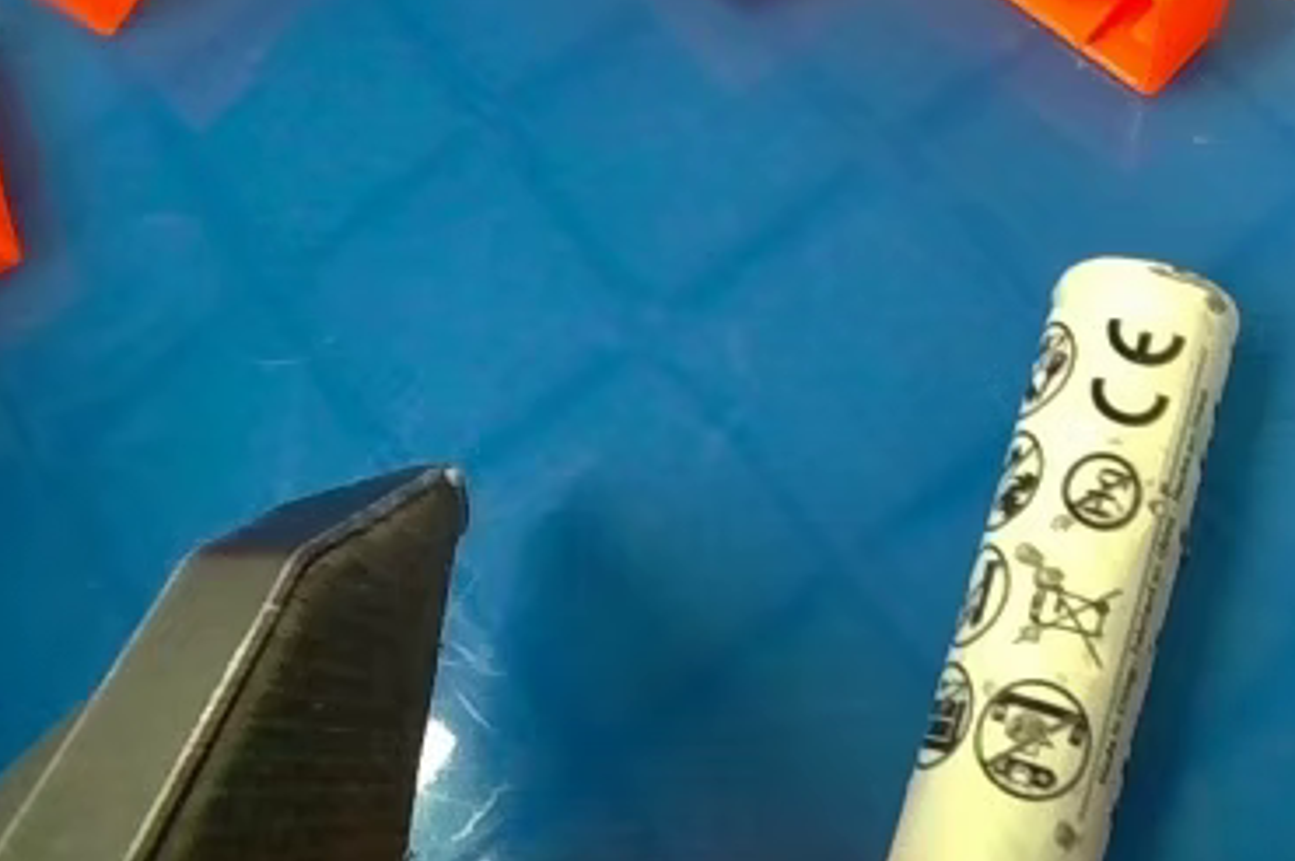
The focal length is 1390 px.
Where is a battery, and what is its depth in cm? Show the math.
Position in the image: (1065, 600)
Edges: (971, 572), (1164, 621)
Apparent span = √((1164 − 971)² + (621 − 572)²) = 199 px
True span ≈ 1.4 cm
Depth = focal length × true span ÷ apparent span = 1390 × 1.4 ÷ 199 = 9.8 cm
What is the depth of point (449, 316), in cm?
12.5
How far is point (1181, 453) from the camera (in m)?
0.102
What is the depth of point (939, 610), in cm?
11.0
